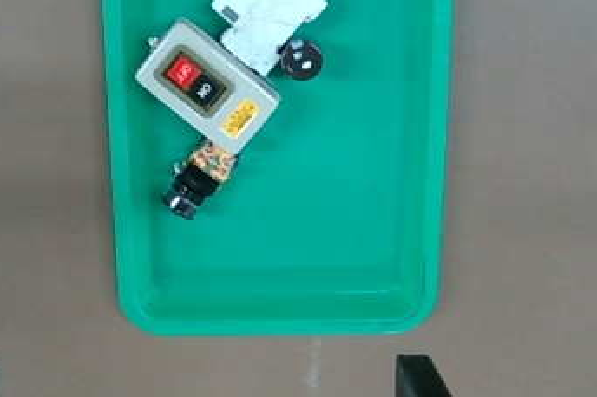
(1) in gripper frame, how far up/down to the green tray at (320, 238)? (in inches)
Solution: The TCP, moving up or down in the end effector's frame to center on the green tray at (320, 238), needs to go 3 in down.
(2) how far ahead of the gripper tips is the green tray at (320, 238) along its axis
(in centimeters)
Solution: Depth-wise, along the approach, the green tray at (320, 238) lies in front of the fingers by 41 cm.
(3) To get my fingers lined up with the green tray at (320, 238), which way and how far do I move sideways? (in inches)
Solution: The lateral shift required before the jaws line up with the green tray at (320, 238) is 3 in to the right.
